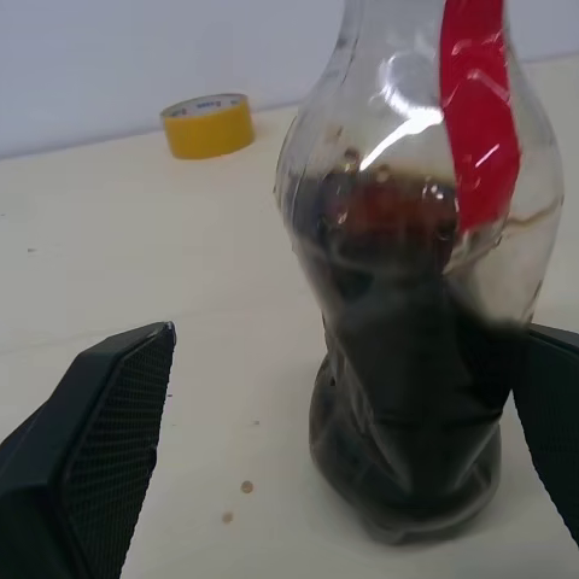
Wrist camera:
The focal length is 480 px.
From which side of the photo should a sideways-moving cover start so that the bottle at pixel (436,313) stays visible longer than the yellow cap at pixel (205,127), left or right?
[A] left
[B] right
A
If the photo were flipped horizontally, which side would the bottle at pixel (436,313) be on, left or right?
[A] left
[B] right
A
